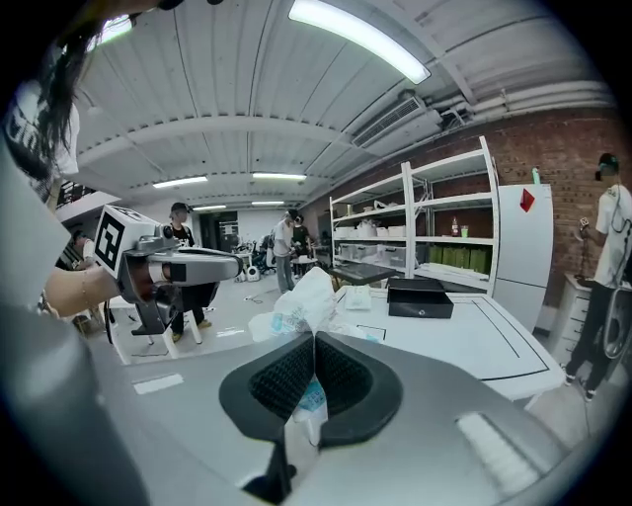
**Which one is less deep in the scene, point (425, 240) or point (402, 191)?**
Point (425, 240).

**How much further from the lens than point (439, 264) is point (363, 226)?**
1.05 m.

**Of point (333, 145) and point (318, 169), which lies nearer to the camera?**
Point (333, 145).

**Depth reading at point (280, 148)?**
2.65 m.

